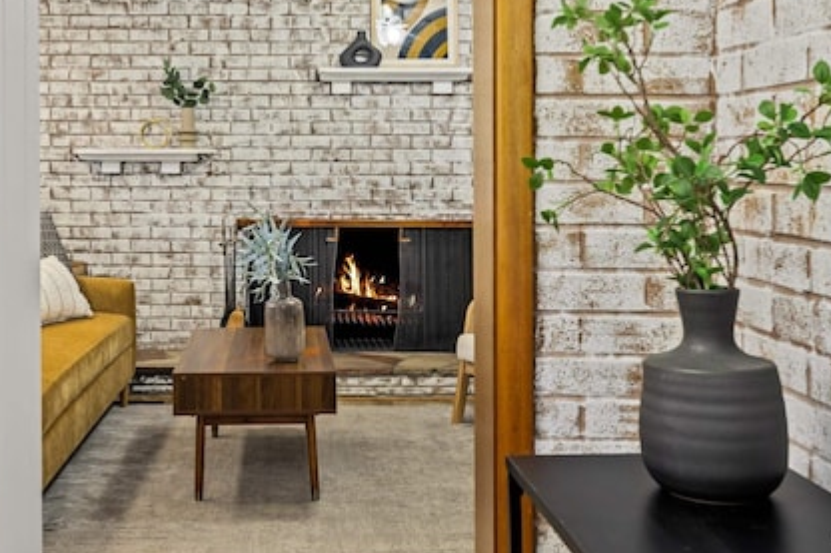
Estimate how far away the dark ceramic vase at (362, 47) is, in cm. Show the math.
Endpoints: (338, 57), (382, 57)
Physical size ≈ 25.2 cm
Size in pixels = 382 − 338 = 44 px
Focal length ≈ 1050 px
Depth = focal length × physical size / size in pixels = 1050 × 25.2 / 44 = 601.4 cm
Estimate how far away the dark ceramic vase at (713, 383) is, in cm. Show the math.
Endpoints: (713, 289), (713, 502)
Physical size ≈ 23.9 cm
Size in pixels = 502 − 289 = 213 px
Depth = focal length × physical size / size in pixels = 1050 × 23.9 / 213 = 117.8 cm
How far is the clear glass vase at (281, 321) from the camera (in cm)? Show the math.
Endpoints: (285, 281), (285, 362)
Physical size ≈ 30.8 cm
Size in pixels = 362 − 281 = 81 px
Depth = focal length × physical size / size in pixels = 1050 × 30.8 / 81 = 399.3 cm
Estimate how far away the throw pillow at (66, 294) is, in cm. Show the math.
Endpoints: (53, 255), (53, 324)
Physical size ≈ 32.3 cm
Size in pixels = 324 − 255 = 69 px
Depth = focal length × physical size / size in pixels = 1050 × 32.3 / 69 = 491.5 cm
